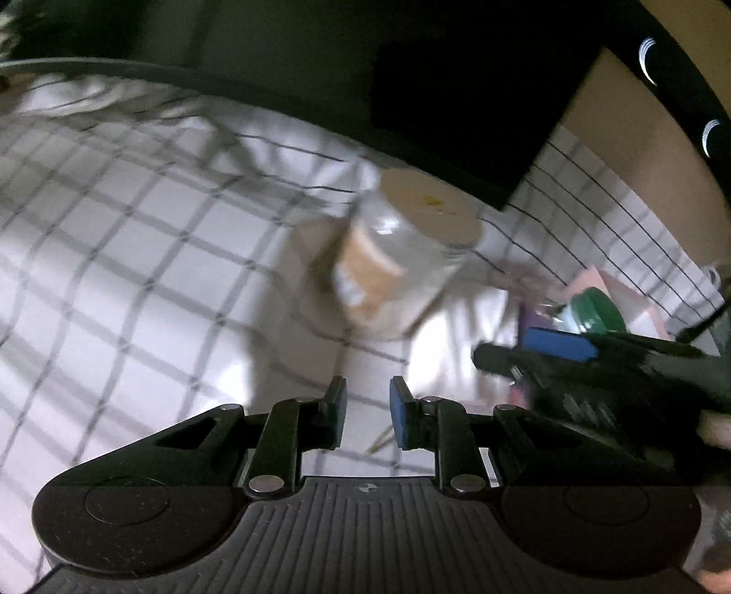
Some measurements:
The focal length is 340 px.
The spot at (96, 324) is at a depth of 5.9 in.
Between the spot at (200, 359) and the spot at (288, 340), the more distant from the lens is the spot at (288, 340).
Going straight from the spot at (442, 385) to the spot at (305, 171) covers 9.2 in.
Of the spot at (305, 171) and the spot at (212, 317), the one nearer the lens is the spot at (212, 317).
